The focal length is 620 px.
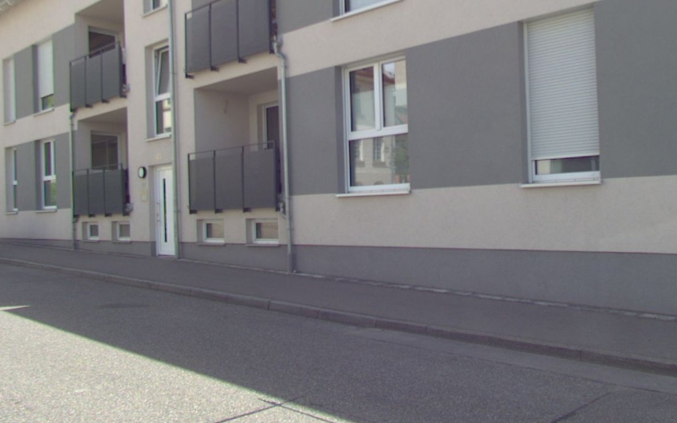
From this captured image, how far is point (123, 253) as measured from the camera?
1566 cm

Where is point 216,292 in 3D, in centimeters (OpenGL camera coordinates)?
(-196, -126, -1008)

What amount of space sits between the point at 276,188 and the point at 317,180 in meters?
0.93

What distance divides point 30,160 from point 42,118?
1541 millimetres

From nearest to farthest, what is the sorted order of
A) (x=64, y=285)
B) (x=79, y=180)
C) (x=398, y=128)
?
(x=398, y=128), (x=64, y=285), (x=79, y=180)

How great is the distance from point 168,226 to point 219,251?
91.3 inches

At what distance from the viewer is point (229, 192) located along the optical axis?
12.2 metres

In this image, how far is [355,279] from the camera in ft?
33.5

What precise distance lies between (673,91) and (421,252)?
402cm

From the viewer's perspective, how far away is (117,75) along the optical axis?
15395 mm

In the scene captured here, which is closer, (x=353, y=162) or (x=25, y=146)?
(x=353, y=162)

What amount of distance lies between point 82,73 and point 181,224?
6186mm

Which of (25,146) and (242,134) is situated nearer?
(242,134)

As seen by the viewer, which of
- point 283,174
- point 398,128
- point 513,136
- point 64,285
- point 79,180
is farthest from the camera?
point 79,180

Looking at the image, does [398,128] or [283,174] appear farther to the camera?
[283,174]

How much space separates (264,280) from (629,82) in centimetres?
659

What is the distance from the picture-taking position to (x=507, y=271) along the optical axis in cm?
822

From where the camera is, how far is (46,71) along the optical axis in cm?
1903

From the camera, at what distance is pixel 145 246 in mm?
14917

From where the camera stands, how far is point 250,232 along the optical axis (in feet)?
40.0

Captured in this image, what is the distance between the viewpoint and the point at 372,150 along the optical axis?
10134mm

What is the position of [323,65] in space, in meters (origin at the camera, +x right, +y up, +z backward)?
(-0.26, 2.43, -10.51)

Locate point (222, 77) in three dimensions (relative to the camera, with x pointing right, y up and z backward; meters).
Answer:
(-2.35, 2.64, -12.54)
